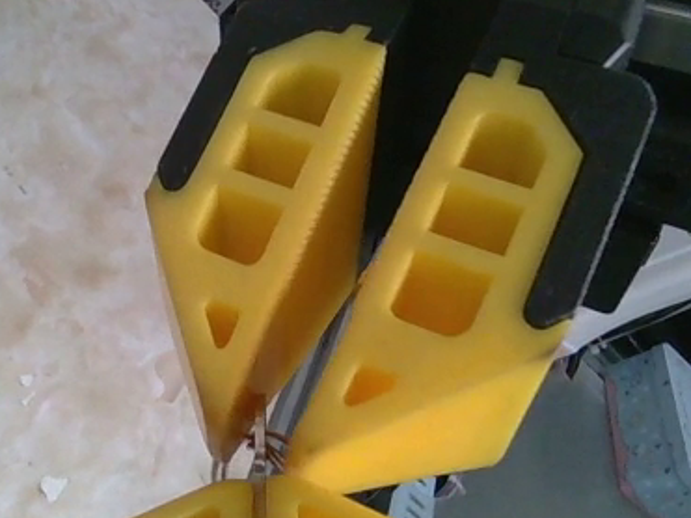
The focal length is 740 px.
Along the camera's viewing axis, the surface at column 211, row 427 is 9.6 centimetres out.
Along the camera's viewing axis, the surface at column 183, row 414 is 43.3 centimetres out.
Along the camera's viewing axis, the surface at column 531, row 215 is 10.2 centimetres out.
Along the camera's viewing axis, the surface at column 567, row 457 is 76.2 centimetres out.
